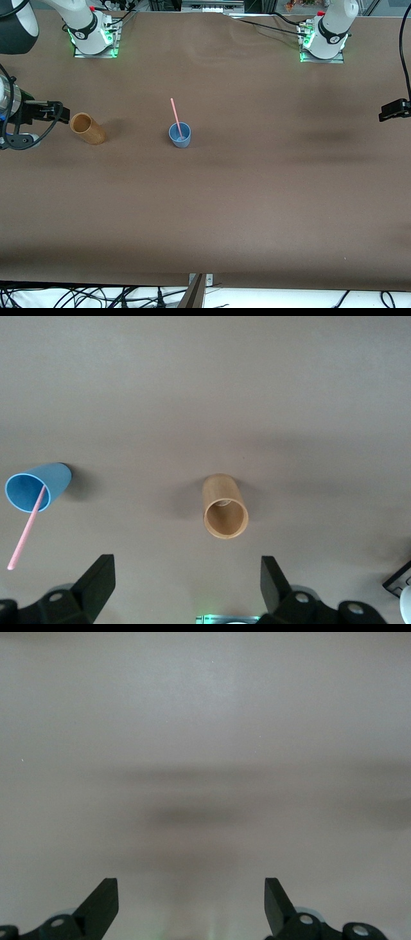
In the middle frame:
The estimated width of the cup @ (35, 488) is 7.6 cm.
